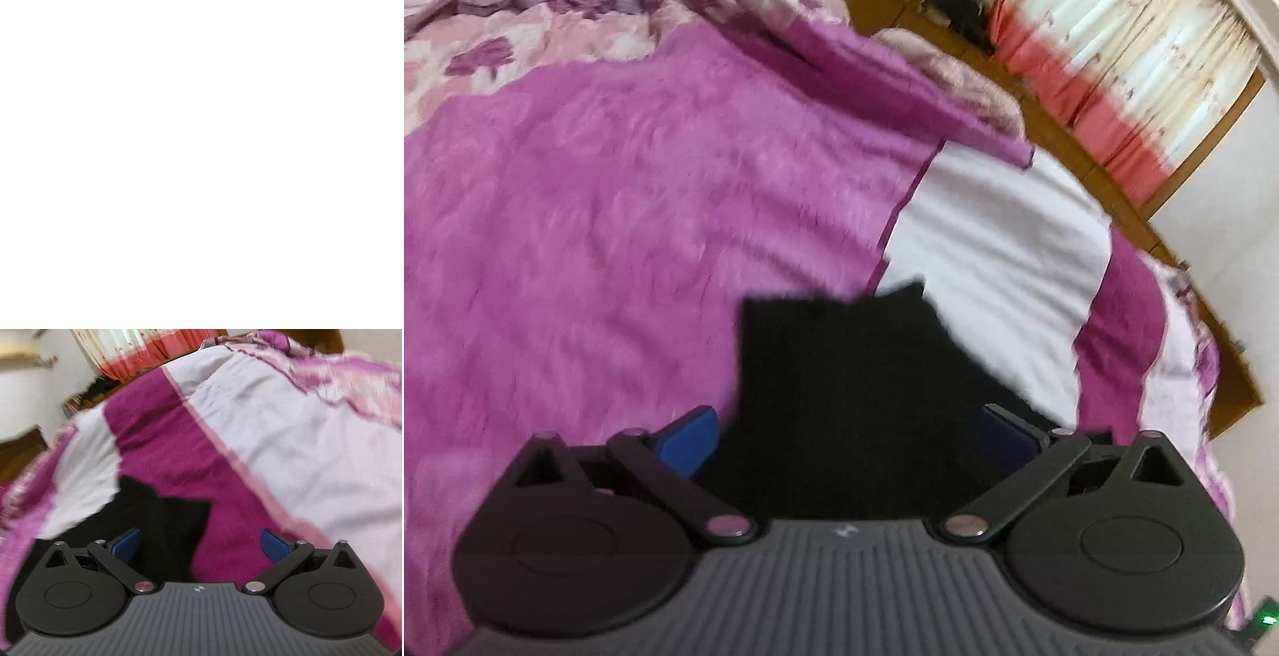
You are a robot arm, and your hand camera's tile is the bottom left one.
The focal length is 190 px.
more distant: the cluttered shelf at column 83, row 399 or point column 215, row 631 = cluttered shelf at column 83, row 399
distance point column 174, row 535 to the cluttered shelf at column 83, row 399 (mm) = 2603
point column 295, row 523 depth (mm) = 139
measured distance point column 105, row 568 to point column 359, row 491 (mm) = 188
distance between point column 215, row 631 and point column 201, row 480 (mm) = 205
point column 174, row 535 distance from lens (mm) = 179
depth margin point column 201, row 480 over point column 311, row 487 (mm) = 85
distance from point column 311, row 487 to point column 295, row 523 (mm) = 40
